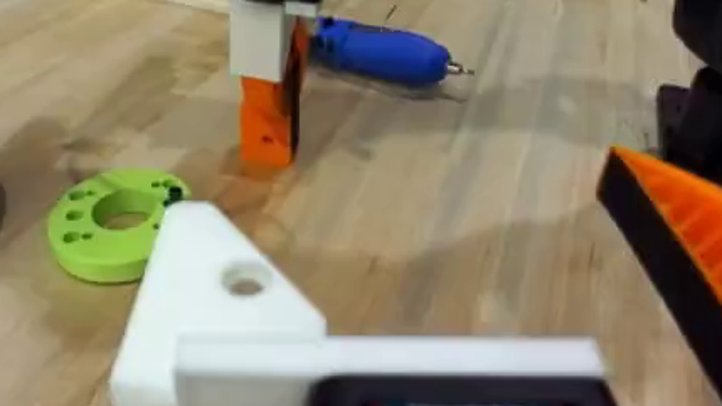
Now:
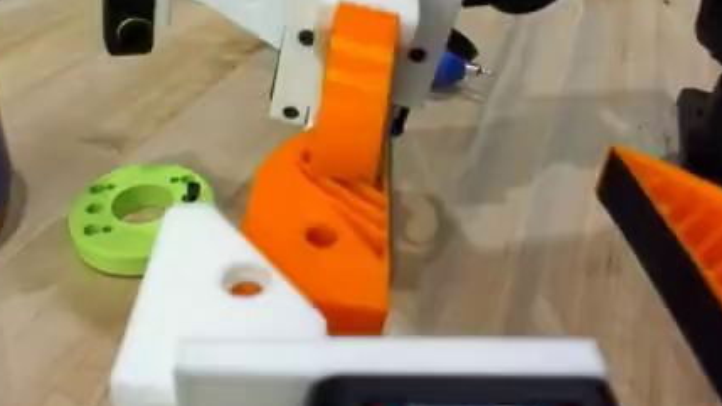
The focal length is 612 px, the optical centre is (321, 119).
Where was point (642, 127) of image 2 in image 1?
[622, 123]
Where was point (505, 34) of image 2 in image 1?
[487, 32]
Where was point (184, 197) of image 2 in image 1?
[166, 202]
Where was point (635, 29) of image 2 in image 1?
[613, 26]
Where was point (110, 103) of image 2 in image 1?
[89, 108]
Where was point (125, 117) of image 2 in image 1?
[105, 121]
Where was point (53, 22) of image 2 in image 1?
[30, 26]
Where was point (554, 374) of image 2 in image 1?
on the gripper
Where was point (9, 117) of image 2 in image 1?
out of view
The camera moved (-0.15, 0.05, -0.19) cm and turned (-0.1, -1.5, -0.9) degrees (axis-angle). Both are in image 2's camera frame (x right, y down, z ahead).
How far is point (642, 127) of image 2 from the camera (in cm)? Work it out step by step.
Same point in image 1: (622, 123)
Lens distortion: small
Without the rotation = (622, 123) rotated by (0.1, 1.5, 0.9) degrees = (642, 127)
Parallax in x = 642 - 642 = 0 px, too small to triangulate
Depth ≈ 51.6 cm
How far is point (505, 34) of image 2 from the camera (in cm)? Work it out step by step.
Same point in image 1: (487, 32)
Lens distortion: small
Without the rotation = (487, 32) rotated by (0.1, 1.5, 0.9) degrees = (506, 33)
Parallax in x = 506 - 505 = 1 px, too small to triangulate
Depth ≈ 65.6 cm
